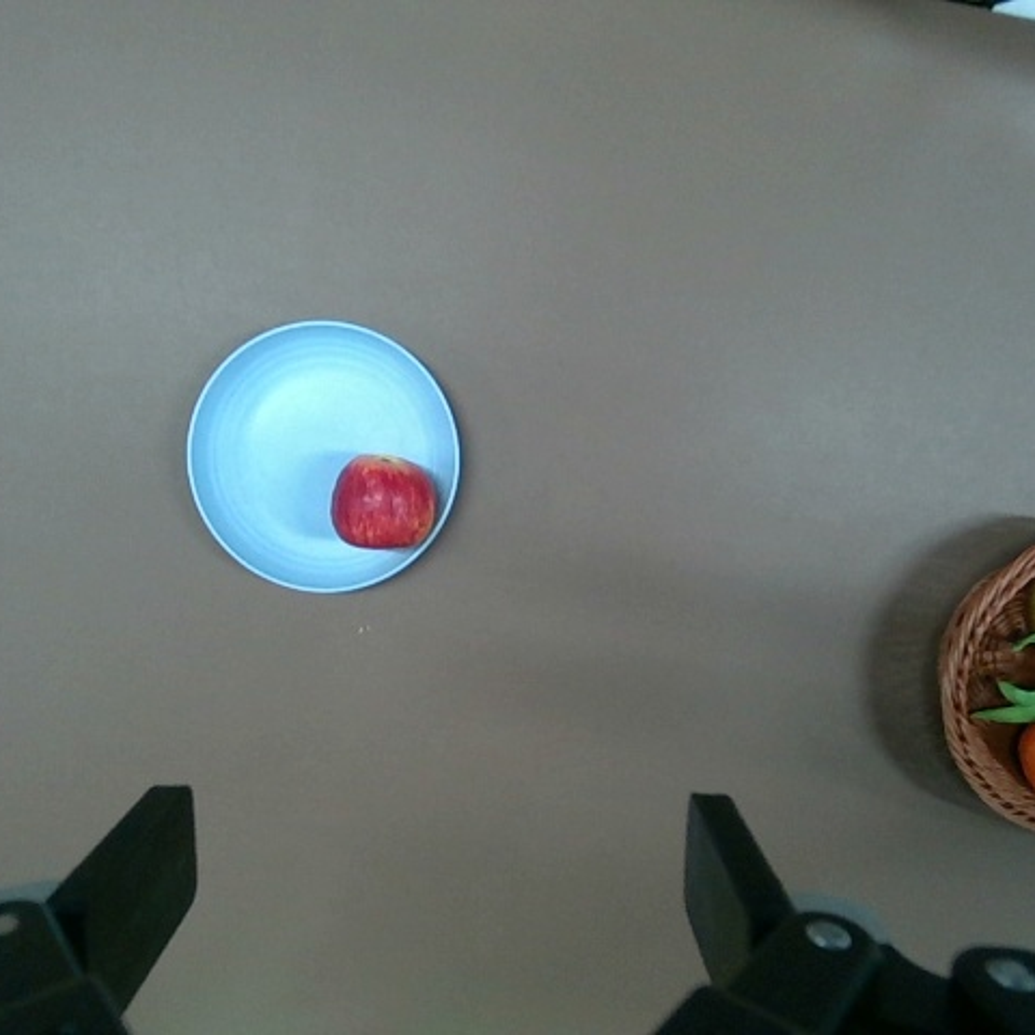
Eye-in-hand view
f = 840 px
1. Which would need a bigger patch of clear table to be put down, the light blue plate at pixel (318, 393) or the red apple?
the light blue plate
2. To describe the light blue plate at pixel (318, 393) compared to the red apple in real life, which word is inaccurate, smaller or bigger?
smaller
